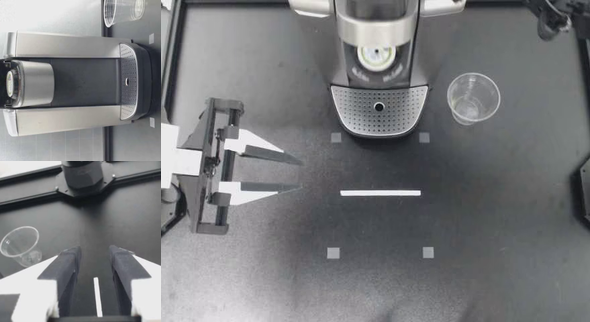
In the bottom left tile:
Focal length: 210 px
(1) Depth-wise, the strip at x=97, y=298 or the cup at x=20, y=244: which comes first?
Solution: The strip
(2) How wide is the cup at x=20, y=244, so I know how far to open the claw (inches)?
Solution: 3.2 in
